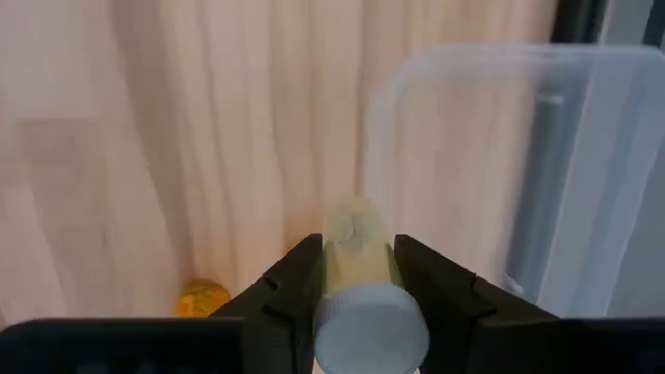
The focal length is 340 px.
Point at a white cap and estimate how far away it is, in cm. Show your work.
Pixel: (370, 327)
Opposite edges: (315, 328), (426, 328)
Span in pixels = 426 - 315 = 111 px
Real span ~ 2.6 cm
Depth = focal length * real span / span in pixels = 340 * 2.6 / 111 = 8.0 cm
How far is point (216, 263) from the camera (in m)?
0.253
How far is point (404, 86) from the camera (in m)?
0.235
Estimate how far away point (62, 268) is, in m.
0.236
